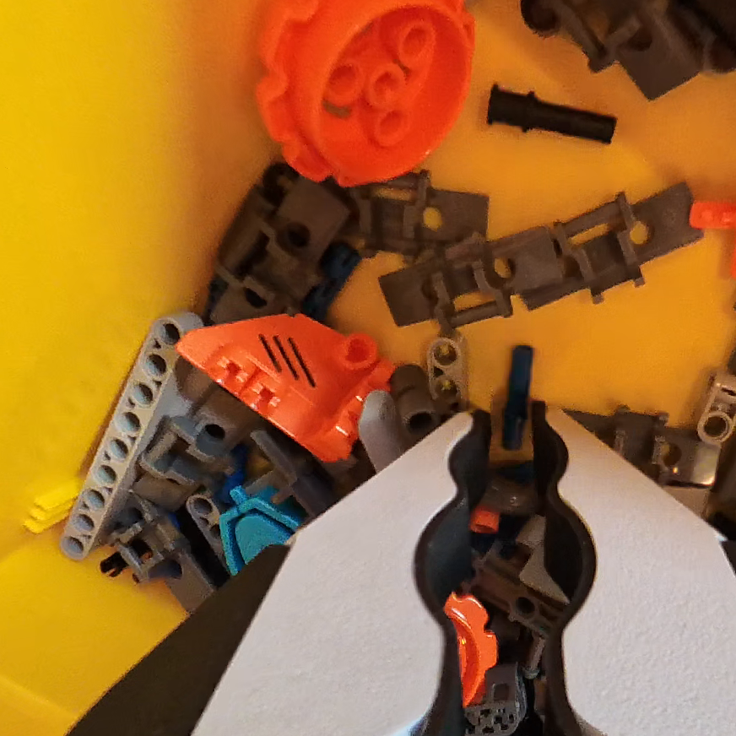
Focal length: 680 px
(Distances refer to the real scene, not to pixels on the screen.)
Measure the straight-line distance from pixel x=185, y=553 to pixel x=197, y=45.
11 cm

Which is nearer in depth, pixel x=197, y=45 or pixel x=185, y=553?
pixel x=197, y=45

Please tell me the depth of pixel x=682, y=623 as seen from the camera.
7 cm

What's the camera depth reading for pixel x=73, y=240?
12 cm

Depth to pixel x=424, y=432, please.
14 cm

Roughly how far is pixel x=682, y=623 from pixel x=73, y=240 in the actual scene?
10 cm

